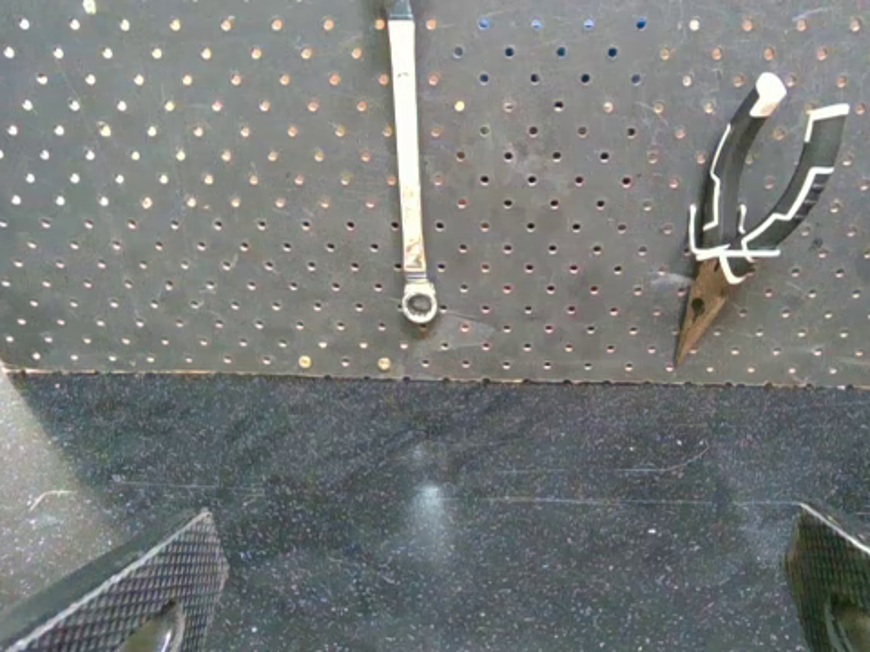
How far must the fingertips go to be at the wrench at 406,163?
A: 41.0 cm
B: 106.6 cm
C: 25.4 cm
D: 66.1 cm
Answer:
C: 25.4 cm
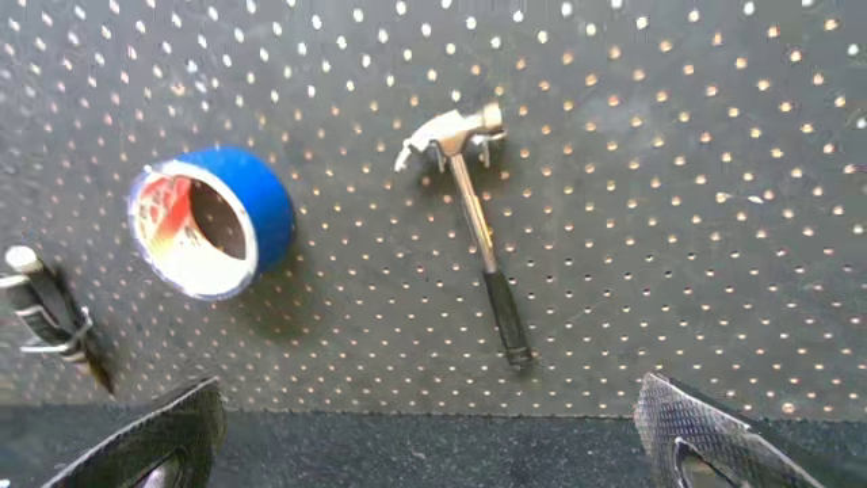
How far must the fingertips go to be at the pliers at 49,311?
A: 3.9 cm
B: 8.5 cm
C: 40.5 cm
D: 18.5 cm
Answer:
C: 40.5 cm
